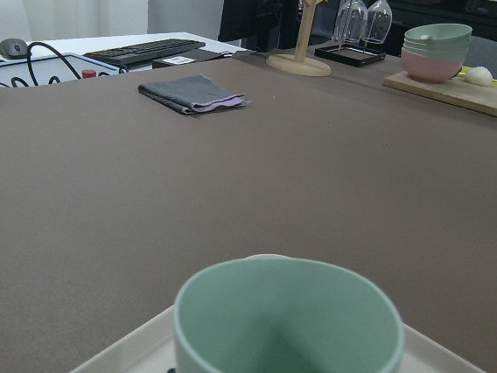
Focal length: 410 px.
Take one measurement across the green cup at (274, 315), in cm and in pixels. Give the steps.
Actual size ≈ 7.5 cm
Edge pixels: (174, 315), (398, 315)
Apparent size = 398 - 174 = 224 px
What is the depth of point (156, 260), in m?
0.289
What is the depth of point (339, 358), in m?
0.156
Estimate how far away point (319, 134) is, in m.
0.561
